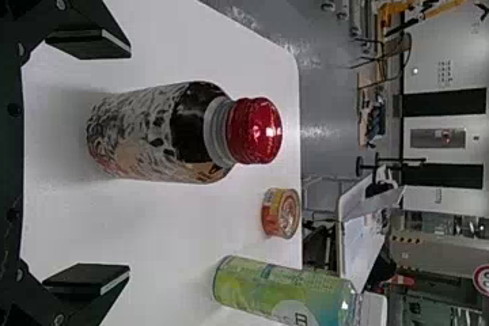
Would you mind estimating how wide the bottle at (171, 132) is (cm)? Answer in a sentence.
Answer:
That'd be about 5.7 cm.
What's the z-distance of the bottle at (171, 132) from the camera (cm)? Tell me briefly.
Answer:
15.9 cm or so.
